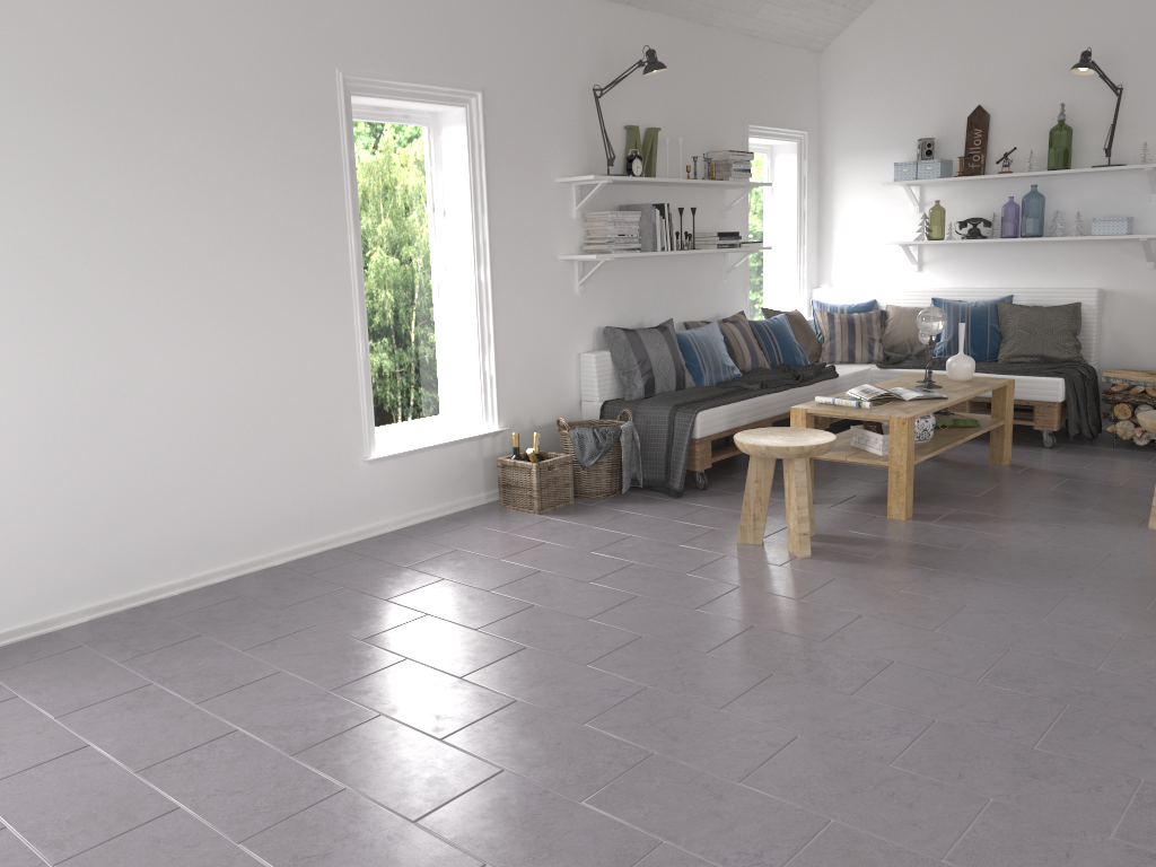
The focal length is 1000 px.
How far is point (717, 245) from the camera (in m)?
6.395
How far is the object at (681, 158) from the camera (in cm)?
607.1
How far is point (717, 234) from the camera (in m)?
6.375
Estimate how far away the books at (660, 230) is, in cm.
587.9
